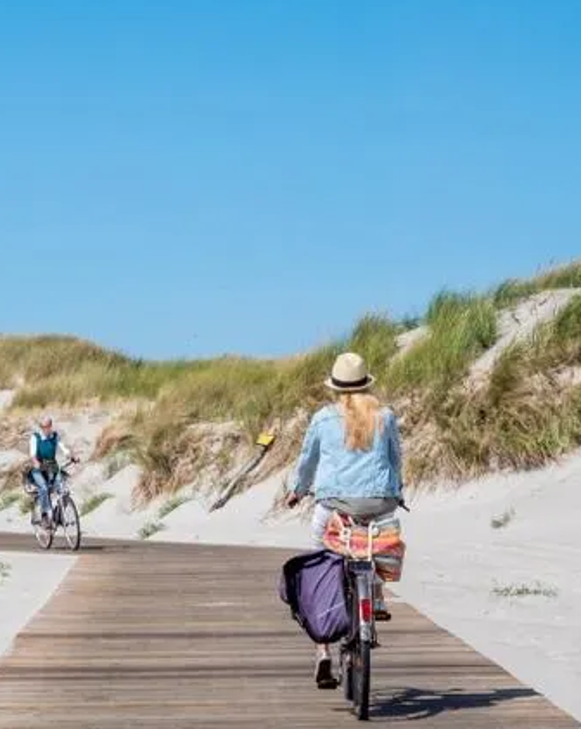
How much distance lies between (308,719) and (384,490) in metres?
1.47

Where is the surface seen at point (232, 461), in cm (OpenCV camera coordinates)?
(-125, 209, 3799)

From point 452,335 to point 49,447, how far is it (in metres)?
9.77

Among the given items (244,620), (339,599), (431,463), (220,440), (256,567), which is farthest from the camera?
(220,440)

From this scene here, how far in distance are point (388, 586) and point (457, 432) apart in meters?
11.0

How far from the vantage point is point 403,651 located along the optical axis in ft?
46.1

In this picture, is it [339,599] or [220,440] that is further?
[220,440]

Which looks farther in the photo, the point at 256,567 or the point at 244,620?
the point at 256,567

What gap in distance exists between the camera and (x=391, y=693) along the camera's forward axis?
38.9 ft

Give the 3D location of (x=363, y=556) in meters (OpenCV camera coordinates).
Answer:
(0.45, 1.18, 10.81)

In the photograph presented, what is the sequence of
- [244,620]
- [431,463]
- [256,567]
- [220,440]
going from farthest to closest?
[220,440], [431,463], [256,567], [244,620]

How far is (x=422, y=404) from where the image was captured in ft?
109

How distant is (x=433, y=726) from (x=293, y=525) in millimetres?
22669

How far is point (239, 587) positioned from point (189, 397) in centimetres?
2183

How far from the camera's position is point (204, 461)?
38.8m

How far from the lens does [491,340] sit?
113 ft

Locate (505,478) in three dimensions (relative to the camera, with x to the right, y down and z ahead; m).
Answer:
(3.69, 1.96, 30.14)

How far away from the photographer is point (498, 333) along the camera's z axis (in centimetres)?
3466

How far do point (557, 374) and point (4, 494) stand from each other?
64.9 feet

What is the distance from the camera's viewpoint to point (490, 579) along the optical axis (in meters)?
20.9

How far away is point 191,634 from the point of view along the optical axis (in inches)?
605

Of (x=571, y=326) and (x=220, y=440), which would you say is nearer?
(x=571, y=326)

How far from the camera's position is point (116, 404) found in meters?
57.6
